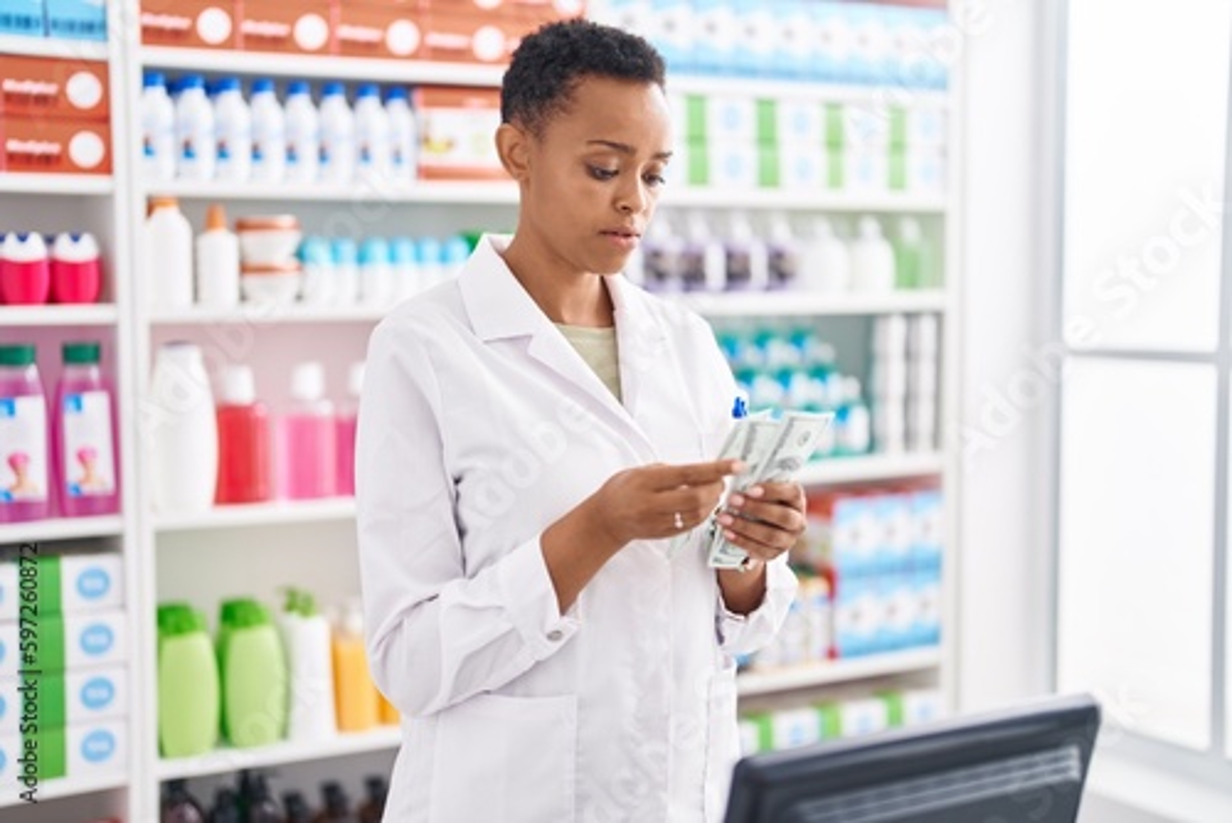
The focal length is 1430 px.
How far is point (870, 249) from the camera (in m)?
3.682
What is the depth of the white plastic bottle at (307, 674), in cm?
299.0
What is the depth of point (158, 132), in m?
2.785
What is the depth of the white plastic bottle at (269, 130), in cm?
289.1
